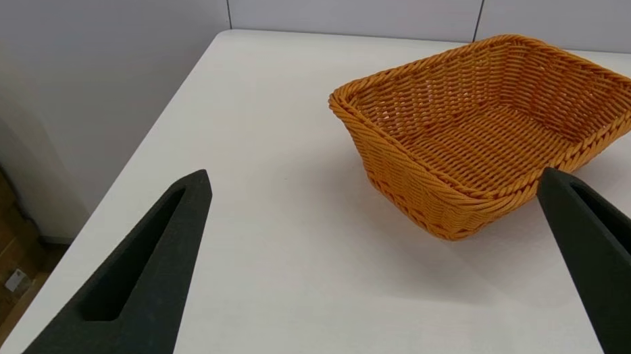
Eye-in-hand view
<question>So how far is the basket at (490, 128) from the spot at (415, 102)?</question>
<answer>~10 centimeters</answer>
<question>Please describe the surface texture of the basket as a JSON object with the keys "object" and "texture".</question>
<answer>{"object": "basket", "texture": "woven"}</answer>
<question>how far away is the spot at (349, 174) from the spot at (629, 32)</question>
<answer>~52 centimeters</answer>
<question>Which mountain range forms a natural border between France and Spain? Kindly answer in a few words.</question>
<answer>The Pyrenees</answer>
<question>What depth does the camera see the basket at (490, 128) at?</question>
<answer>~49 centimeters</answer>
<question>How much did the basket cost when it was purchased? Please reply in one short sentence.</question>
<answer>The purchase price of the basket cannot be determined from the photo.</answer>
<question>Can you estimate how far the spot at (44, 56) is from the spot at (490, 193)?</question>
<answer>~75 centimeters</answer>
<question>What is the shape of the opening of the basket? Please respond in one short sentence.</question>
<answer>The opening of the basket is roughly rectangular with rounded corners.</answer>
